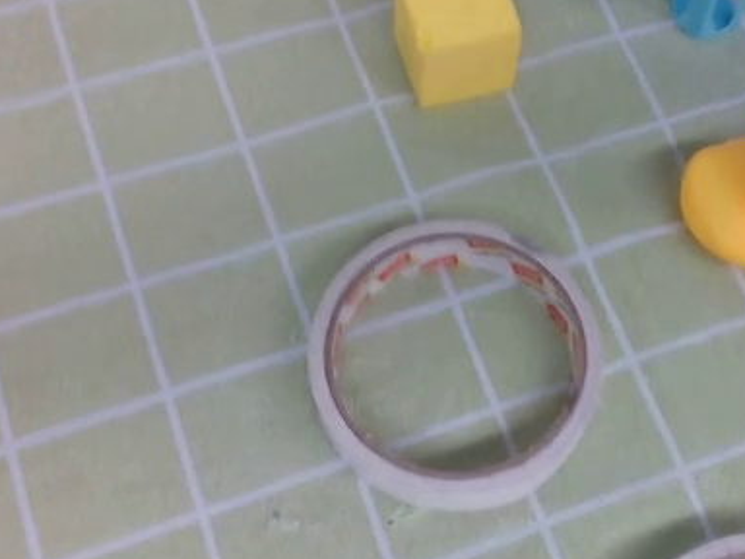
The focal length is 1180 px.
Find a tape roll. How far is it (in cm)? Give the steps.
Position in the image: (437, 245)
Opposite edges: (309, 365), (602, 365)
Apparent size = 602 - 309 = 293 px
Physical size ~ 9.4 cm
Distance from the camera = focal length * physical size / apparent size = 1180 * 9.4 / 293 = 37.9 cm
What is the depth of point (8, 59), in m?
0.438
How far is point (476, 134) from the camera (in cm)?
43.8
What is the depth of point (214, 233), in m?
0.413
